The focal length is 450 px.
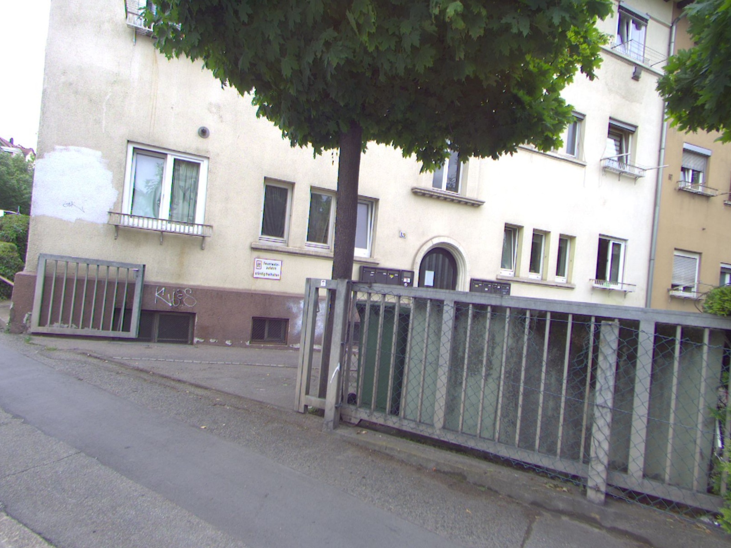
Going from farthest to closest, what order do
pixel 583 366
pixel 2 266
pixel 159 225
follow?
pixel 2 266, pixel 159 225, pixel 583 366

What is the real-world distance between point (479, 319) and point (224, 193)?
222 inches

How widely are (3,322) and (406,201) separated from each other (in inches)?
273

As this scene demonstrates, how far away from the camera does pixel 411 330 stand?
364 cm

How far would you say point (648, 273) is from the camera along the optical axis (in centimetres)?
1230

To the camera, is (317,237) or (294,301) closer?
(294,301)

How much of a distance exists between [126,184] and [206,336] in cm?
262

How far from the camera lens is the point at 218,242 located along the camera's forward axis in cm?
767

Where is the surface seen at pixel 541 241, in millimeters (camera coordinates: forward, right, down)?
(11011, 4308, -768)

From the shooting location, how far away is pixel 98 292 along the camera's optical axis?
6862 millimetres

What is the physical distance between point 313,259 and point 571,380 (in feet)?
19.4

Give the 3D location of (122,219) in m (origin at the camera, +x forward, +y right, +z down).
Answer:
(7.12, -3.80, -0.82)

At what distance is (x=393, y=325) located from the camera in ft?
13.0

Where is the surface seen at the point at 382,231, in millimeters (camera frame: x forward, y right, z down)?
(8957, 345, -812)

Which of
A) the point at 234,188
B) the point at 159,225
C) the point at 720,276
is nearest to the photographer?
the point at 159,225

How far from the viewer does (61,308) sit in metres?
6.62

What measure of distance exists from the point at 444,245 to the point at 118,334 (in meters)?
6.22

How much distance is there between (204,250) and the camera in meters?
7.61

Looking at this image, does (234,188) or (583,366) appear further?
(234,188)

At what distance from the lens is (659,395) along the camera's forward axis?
2.85 metres

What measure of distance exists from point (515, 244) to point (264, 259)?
599 cm

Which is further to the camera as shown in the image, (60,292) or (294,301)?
(294,301)

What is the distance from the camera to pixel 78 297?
6.76 m
